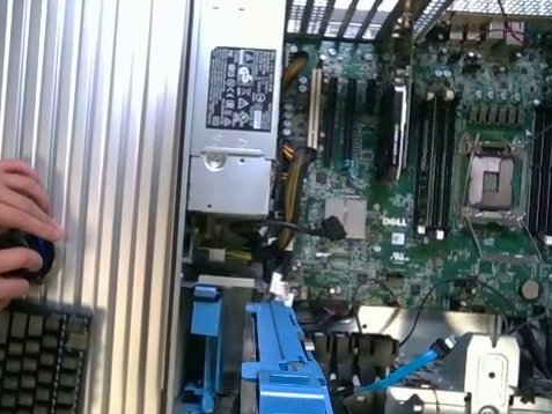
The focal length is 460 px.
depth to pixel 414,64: 52 cm
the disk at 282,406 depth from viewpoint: 10 cm
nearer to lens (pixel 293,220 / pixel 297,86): pixel 293,220
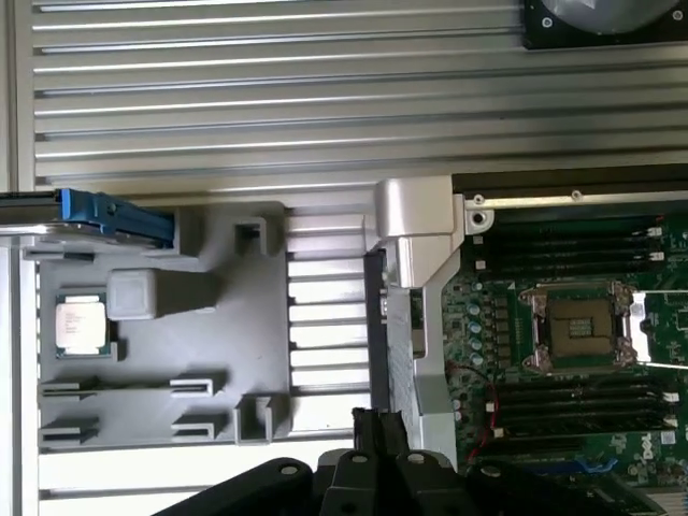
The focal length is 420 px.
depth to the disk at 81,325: 35 cm
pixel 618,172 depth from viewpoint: 21 cm
